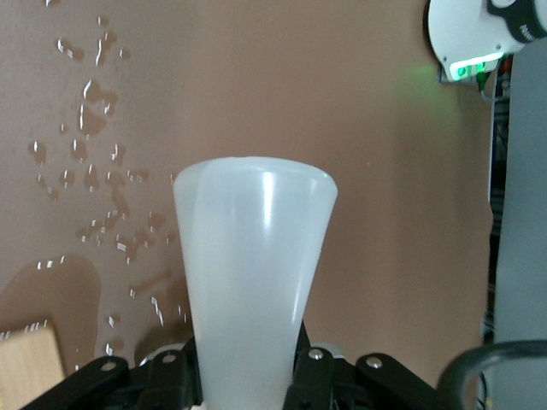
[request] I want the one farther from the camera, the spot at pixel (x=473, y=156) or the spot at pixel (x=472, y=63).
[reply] the spot at pixel (x=473, y=156)
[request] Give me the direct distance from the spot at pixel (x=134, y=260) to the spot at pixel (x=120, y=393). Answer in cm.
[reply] roughly 27.0 centimeters
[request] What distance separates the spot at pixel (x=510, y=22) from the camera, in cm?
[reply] roughly 45.4 centimeters
